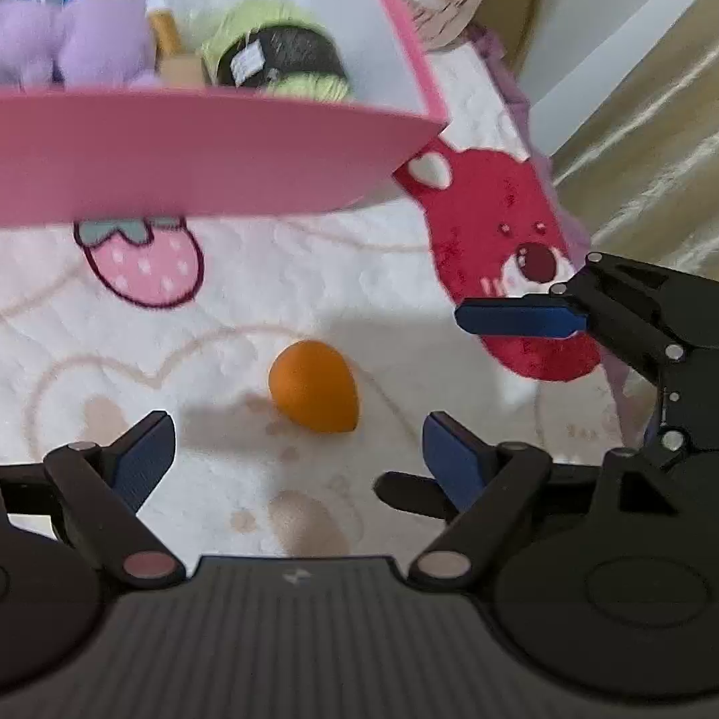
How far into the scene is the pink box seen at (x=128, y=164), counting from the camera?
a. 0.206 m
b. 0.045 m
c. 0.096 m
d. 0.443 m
a
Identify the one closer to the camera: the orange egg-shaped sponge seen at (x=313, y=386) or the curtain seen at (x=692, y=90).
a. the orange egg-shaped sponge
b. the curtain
a
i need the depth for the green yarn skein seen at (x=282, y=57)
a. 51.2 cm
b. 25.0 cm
b
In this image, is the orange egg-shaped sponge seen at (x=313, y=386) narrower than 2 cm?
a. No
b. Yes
a
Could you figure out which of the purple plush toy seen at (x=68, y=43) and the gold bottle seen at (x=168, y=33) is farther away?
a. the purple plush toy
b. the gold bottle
b
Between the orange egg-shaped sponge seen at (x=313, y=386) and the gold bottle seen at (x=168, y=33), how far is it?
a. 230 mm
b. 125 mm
a
